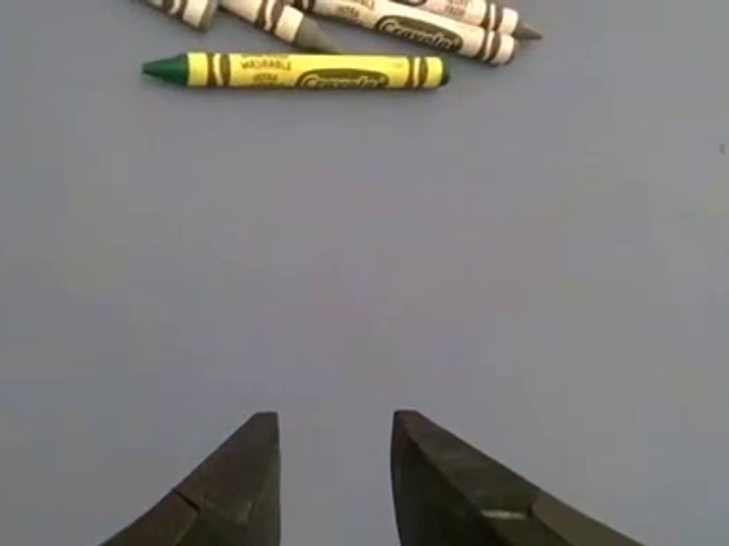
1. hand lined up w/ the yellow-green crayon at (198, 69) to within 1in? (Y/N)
N.
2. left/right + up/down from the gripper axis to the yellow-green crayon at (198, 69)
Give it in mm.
34mm left; 65mm up.
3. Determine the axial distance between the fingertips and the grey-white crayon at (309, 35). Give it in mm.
About 103mm.
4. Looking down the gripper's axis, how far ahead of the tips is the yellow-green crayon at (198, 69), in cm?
About 9.0cm.
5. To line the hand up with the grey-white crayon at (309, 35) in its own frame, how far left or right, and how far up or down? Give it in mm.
3mm left; 75mm up.
